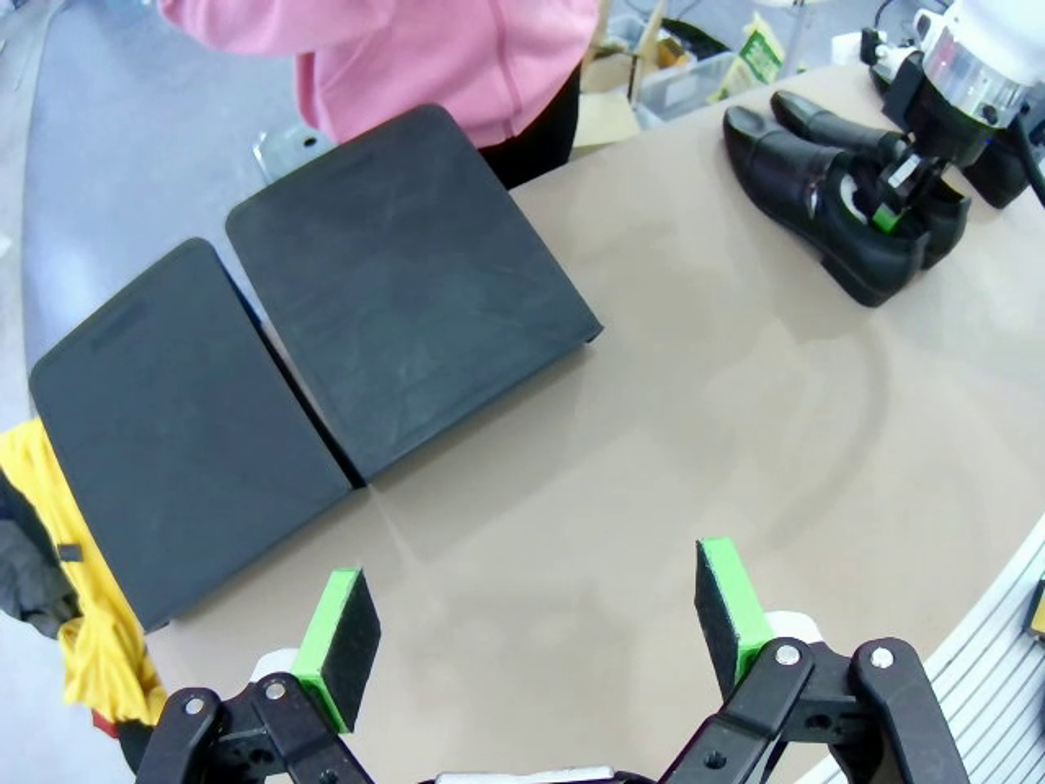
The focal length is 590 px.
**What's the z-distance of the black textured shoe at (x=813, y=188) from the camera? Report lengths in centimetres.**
49.4 cm.

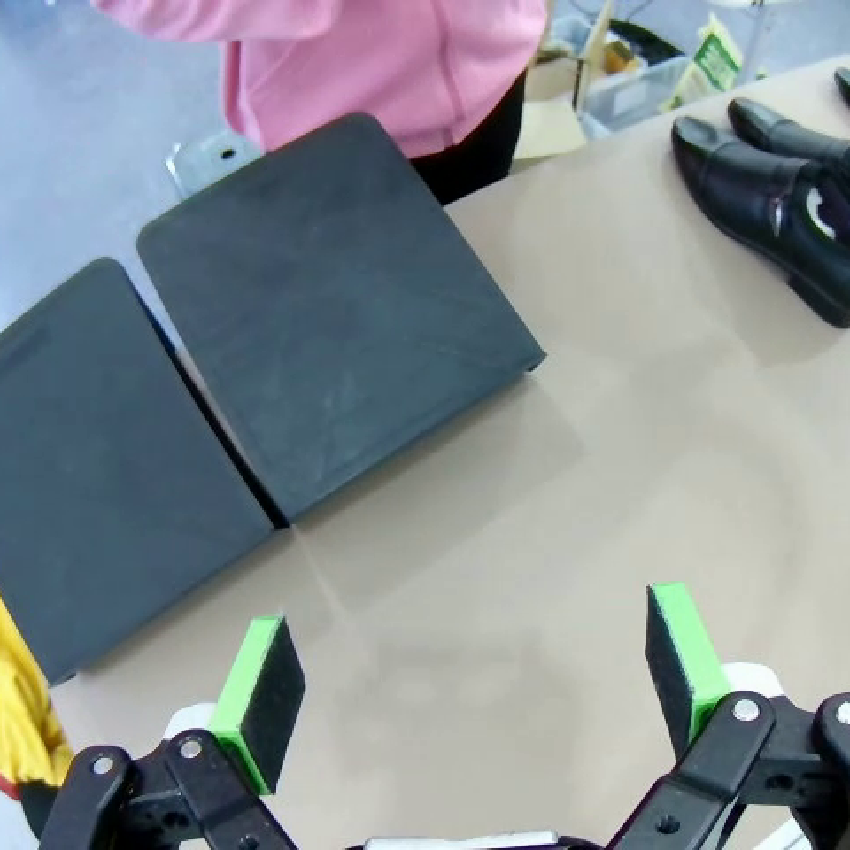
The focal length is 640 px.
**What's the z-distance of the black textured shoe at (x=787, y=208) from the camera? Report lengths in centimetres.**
48.5 cm.

